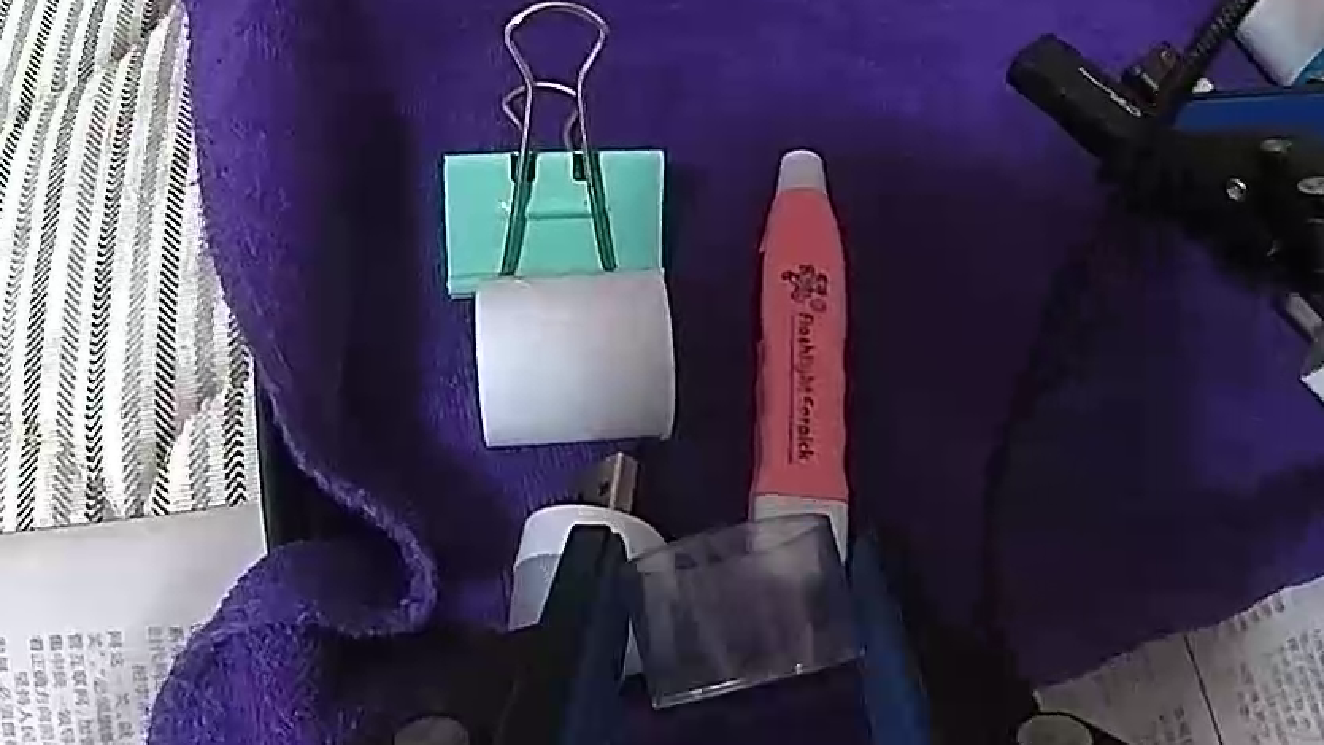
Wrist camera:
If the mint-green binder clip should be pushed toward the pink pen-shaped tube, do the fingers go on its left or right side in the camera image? Left.
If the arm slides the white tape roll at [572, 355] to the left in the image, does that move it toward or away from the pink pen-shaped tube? Away from.
